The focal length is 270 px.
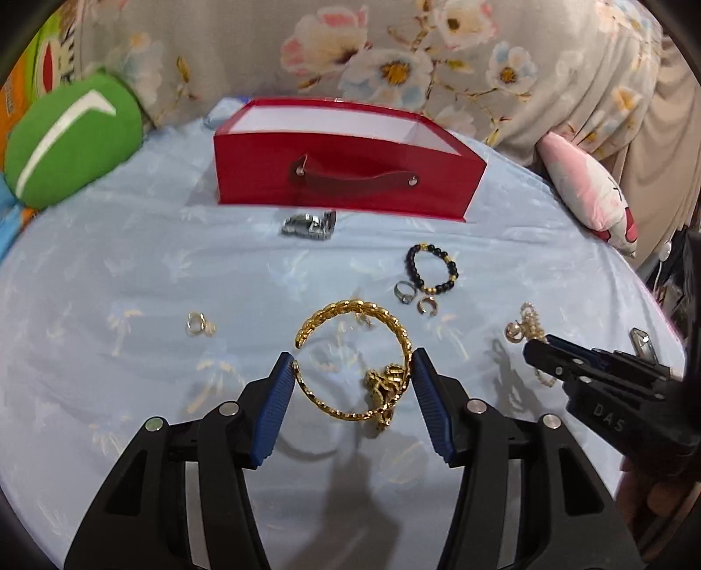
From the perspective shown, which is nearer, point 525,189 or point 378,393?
point 378,393

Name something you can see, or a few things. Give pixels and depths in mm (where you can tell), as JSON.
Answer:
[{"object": "green cushion", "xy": [70, 145]}, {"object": "gold bangle", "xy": [346, 308]}, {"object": "red open box", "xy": [346, 176]}, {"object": "gold watch", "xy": [386, 386], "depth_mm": 158}]

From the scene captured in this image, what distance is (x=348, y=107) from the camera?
0.418m

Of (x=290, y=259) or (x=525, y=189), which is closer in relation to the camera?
(x=290, y=259)

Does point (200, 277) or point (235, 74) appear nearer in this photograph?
point (200, 277)

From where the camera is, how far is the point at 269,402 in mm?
83

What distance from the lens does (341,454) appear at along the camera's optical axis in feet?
0.431

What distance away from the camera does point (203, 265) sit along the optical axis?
215 mm

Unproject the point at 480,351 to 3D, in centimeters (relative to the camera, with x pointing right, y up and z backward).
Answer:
(10.5, -5.4, -19.6)

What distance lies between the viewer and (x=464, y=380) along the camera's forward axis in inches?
6.93

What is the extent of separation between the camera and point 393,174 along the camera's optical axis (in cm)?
27.5

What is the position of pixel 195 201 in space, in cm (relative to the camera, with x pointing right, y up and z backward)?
(-19.4, 10.4, -28.5)

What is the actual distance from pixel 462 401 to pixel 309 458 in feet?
0.314

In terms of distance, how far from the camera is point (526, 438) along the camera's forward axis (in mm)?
61

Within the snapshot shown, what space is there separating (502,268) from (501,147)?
55.6 cm

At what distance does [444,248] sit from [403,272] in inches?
2.83

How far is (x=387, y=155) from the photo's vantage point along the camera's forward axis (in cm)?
26.8

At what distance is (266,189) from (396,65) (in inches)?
18.31
